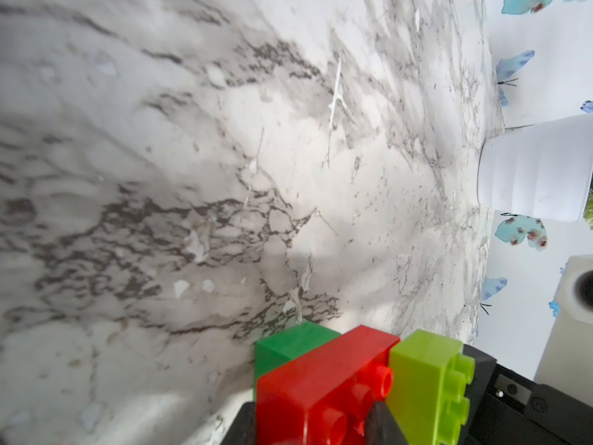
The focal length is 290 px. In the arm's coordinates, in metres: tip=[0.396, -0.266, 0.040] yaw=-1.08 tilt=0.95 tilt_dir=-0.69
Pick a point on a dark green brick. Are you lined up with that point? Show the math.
Dark green brick: pixel (287, 349)
Going straight down, the gripper lands at: (252, 383)
Offset right in the picture ≈ 0.003 m
Offset up in the picture ≈ 0.016 m
Picture right, in the arm's axes = (cos(yaw), sin(yaw)) = (cos(-1.08), sin(-1.08)) = (0.471, -0.882)
Picture up, in the arm's axes = (-sin(yaw), cos(yaw)) = (0.882, 0.471)
Move = offset right × picture right + offset up × picture up = 0.003 × (0.471, -0.882) + 0.016 × (0.882, 0.471) = (0.016, 0.005) m
Goal = tip + move = (0.396, -0.266) + (0.016, 0.005) = (0.412, -0.261) m
Distance to move = √(0.016² + 0.005²) = 0.017 m
Lined up (within 0.02 m)? 0.017 < 0.02, so yes
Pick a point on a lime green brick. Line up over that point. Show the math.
Lime green brick: pixel (425, 390)
Going straight down, the gripper lands at: (252, 383)
Offset right in the picture ≈ 0.021 m
Offset up in the picture ≈ 0.009 m, after correcting for the viewing angle (in raw pixels, the point is below the landing spot)
Picture right, in the arm's axes = (cos(yaw), sin(yaw)) = (cos(-1.08), sin(-1.08)) = (0.471, -0.882)
Picture up, in the arm's axes = (-sin(yaw), cos(yaw)) = (0.882, 0.471)
Move = offset right × picture right + offset up × picture up = 0.021 × (0.471, -0.882) + 0.009 × (0.882, 0.471) = (0.018, -0.014) m
Goal = tip + move = (0.396, -0.266) + (0.018, -0.014) = (0.414, -0.280) m
Distance to move = √(0.018² + (-0.014)²) = 0.023 m
Lined up before the move (within 0.02 m)? 0.023 ≥ 0.02, so no
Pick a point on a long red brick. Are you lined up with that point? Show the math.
Long red brick: pixel (318, 390)
Going straight down, the gripper lands at: (252, 383)
Offset right in the picture ≈ -0.012 m, after correcting for the viewing angle (in raw pixels, the point is right of the landing spot)
Offset up in the picture ≈ 0.019 m, after correcting for the viewing angle (in raw pixels, the point is below the landing spot)
Picture right, in the arm's axes = (cos(yaw), sin(yaw)) = (cos(-1.08), sin(-1.08)) = (0.471, -0.882)
Picture up, in the arm's axes = (-sin(yaw), cos(yaw)) = (0.882, 0.471)
Move = offset right × picture right + offset up × picture up = -0.012 × (0.471, -0.882) + 0.019 × (0.882, 0.471) = (0.011, 0.020) m
Goal = tip + move = (0.396, -0.266) + (0.011, 0.020) = (0.407, -0.246) m
Distance to move = √(0.011² + 0.020²) = 0.023 m
Lined up (within 0.02 m)? 0.023 ≥ 0.02, so no
